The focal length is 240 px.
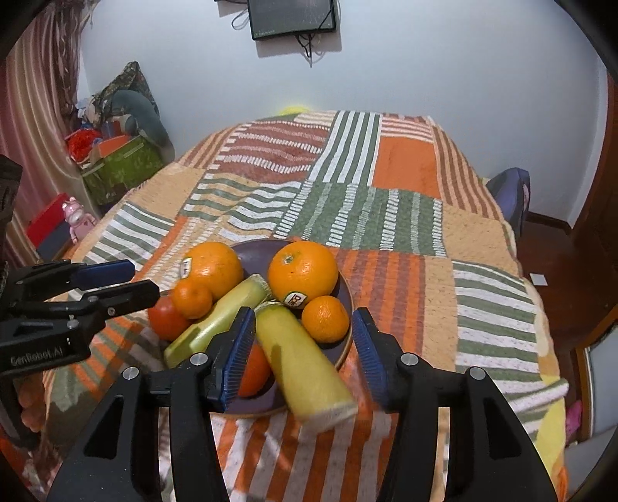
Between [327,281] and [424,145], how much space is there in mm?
394

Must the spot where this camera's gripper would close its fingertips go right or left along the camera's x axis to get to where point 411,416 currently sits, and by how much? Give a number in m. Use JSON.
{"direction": "right", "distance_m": 0.029}

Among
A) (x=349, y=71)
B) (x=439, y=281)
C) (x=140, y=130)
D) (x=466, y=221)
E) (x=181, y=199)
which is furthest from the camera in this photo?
(x=140, y=130)

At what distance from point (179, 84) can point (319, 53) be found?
0.84 m

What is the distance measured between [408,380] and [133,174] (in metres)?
1.63

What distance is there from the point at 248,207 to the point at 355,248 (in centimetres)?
17.3

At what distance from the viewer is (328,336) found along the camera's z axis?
170 millimetres

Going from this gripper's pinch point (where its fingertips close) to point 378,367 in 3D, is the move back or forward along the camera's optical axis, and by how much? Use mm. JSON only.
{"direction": "back", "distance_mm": 52}

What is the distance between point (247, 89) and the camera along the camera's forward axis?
40.42 inches

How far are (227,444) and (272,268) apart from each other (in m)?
0.16

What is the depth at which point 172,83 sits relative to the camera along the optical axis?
1009 mm

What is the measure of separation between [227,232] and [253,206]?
6.3 centimetres

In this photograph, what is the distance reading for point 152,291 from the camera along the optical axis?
0.13 meters

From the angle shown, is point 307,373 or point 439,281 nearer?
point 307,373

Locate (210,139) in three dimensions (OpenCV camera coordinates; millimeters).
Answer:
(-205, -257, 458)

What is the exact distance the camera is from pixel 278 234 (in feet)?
1.01

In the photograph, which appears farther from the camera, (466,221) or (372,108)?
(372,108)

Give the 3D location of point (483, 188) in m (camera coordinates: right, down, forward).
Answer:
(0.360, -0.133, 0.361)

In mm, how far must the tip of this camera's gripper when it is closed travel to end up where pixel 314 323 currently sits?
47

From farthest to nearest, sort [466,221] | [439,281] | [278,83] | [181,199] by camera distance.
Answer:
[278,83], [181,199], [466,221], [439,281]

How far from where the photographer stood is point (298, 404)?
11.9cm

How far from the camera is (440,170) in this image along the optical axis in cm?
36.8

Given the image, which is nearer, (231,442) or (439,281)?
(231,442)

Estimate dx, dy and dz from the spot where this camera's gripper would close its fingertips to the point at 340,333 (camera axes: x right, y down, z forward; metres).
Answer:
(0.027, 0.022, 0.042)

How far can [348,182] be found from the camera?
0.36 m

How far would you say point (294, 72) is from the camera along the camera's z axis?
3.058 ft

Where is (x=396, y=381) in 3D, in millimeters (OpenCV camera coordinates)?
(31, 42, 68)
